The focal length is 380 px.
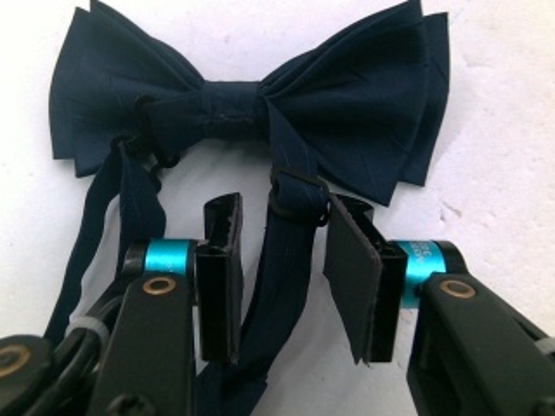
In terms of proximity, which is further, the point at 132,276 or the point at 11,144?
the point at 11,144

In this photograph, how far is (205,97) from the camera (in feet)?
0.338

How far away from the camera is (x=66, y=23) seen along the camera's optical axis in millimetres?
130

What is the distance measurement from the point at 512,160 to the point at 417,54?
1.89 inches

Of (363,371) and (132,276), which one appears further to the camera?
(363,371)

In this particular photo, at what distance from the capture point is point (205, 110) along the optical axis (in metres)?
0.104

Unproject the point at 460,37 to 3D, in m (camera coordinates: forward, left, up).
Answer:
(0.128, -0.060, 0.056)

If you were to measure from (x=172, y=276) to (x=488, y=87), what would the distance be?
11.5 cm

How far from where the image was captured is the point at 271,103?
10.0 cm

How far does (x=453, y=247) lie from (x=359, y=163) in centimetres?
4.0

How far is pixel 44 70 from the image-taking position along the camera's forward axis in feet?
0.417

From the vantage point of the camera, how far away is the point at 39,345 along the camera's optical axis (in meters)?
0.052

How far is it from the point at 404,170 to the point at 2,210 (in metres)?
0.131

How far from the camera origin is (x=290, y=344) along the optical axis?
11.1 cm

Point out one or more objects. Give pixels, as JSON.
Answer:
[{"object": "dark navy bow tie", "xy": [245, 97]}]

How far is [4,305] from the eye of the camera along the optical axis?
11.2 centimetres

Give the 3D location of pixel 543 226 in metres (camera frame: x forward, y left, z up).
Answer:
(0.117, -0.079, -0.005)

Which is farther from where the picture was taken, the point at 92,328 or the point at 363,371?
the point at 363,371
